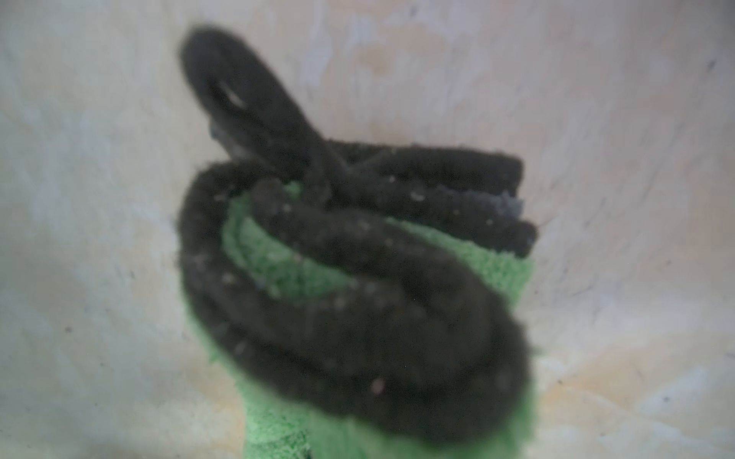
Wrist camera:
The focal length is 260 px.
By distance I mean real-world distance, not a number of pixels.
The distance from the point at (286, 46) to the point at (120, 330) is 5.2in.
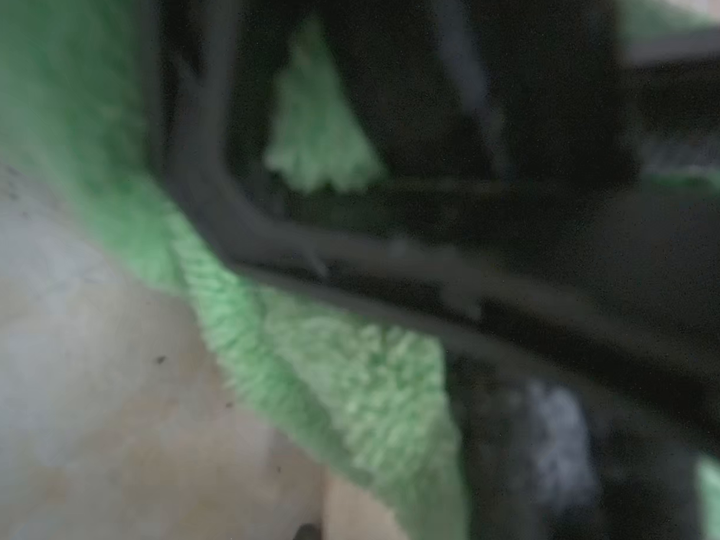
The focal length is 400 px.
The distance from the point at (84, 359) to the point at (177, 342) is 0.6in.
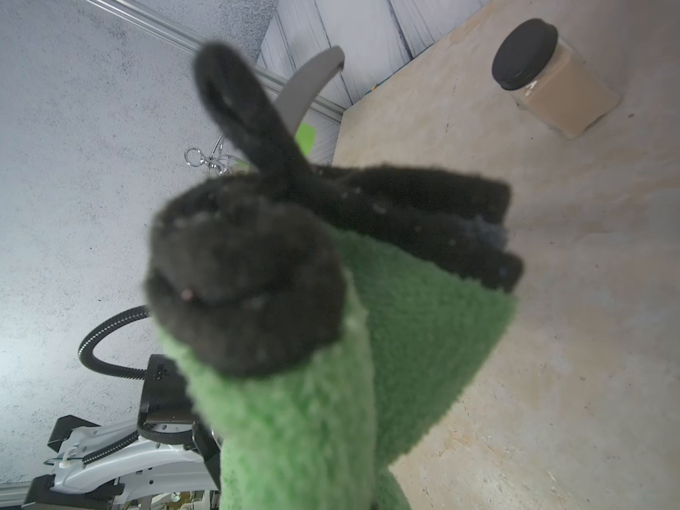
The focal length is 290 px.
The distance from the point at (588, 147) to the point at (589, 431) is 8.8in.
